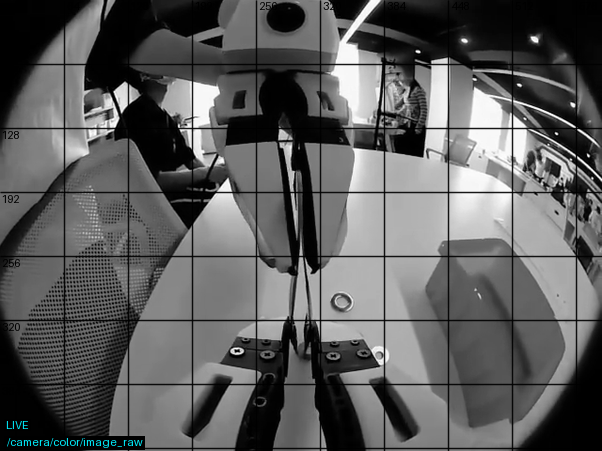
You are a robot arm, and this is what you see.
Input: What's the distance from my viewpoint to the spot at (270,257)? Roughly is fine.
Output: 6 centimetres
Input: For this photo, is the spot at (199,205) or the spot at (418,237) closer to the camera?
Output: the spot at (418,237)
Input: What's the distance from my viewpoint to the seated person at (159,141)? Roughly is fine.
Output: 55 centimetres
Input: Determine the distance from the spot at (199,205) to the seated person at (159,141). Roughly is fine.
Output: 31 centimetres
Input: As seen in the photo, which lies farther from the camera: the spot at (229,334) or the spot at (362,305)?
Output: the spot at (362,305)
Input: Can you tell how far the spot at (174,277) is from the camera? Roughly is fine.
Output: 17 centimetres
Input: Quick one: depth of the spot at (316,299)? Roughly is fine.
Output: 16 centimetres
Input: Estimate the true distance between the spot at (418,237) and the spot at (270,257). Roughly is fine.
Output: 23 centimetres
